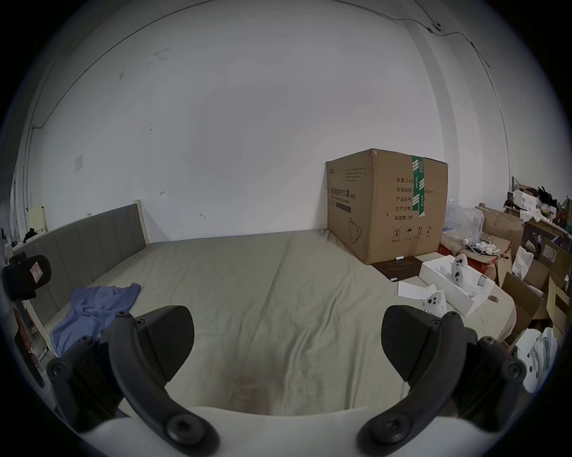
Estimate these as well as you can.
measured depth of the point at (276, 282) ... 61.1 cm.
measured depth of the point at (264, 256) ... 84.0 cm.
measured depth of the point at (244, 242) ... 107.5 cm.
